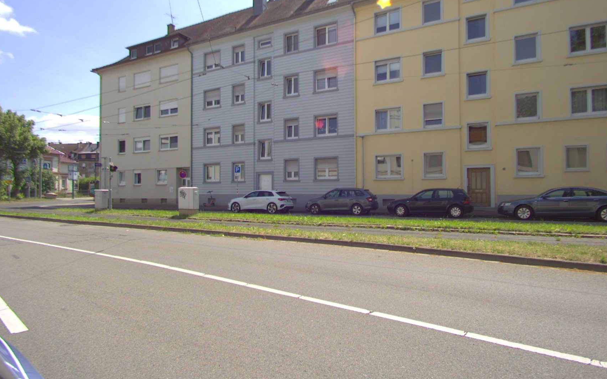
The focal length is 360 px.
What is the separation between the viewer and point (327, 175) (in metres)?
29.5

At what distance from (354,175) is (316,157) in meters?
3.09

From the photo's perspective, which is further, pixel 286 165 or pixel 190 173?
pixel 190 173

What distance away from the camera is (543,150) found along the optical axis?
19061 mm

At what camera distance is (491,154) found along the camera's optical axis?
20.3 metres

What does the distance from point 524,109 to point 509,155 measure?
4.23m

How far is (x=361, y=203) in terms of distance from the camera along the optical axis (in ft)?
62.9

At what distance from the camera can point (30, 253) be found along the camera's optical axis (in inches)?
331

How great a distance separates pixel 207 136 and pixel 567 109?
2463 centimetres

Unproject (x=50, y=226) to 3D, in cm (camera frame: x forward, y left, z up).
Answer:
(1608, 1153, -163)

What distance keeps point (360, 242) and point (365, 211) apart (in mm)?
10359

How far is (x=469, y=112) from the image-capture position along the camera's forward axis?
68.2 ft

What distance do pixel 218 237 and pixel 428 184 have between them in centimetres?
1495

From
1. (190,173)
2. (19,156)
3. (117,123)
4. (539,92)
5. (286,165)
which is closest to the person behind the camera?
(539,92)

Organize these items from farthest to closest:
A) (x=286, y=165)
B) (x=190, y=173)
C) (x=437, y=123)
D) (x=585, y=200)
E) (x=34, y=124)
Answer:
(x=34, y=124), (x=190, y=173), (x=286, y=165), (x=437, y=123), (x=585, y=200)

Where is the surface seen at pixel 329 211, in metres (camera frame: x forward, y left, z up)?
(19.88, -1.41, -1.16)

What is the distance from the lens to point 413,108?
2208 centimetres

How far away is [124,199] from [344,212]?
79.7 ft

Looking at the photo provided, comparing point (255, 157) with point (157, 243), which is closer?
point (157, 243)

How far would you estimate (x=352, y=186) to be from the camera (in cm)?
2377

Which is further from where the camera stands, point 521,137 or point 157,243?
point 521,137

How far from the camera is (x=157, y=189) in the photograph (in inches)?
1264

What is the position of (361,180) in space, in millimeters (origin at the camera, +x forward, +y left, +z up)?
(23573, -3782, 626)
